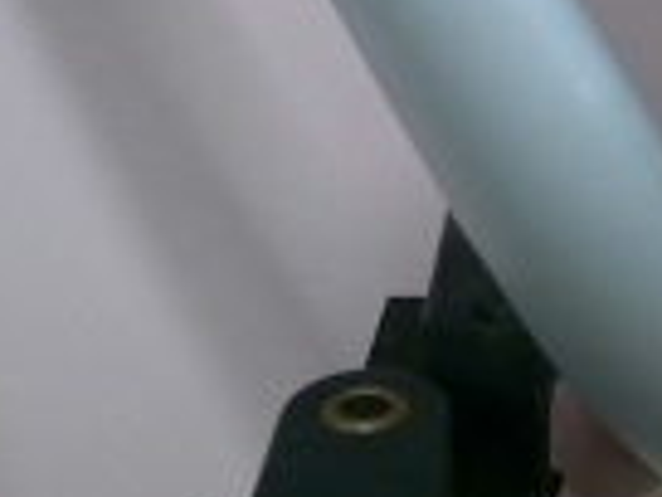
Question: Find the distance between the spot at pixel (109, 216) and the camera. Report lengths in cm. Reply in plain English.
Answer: The spot at pixel (109, 216) is at a depth of 13.6 centimeters.

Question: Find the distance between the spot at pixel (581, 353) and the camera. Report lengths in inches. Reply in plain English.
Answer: The spot at pixel (581, 353) is at a depth of 2.7 inches.

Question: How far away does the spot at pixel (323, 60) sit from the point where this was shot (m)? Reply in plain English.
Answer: The estimated depth of the spot at pixel (323, 60) from the camera is 0.141 meters.

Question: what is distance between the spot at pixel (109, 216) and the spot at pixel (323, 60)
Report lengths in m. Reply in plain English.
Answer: Measured point to point, the spot at pixel (109, 216) and the spot at pixel (323, 60) are 0.033 meters apart.

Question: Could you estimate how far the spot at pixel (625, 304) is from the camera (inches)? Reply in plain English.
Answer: The estimated depth of the spot at pixel (625, 304) from the camera is 2.6 inches.

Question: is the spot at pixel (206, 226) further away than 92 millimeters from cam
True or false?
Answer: True

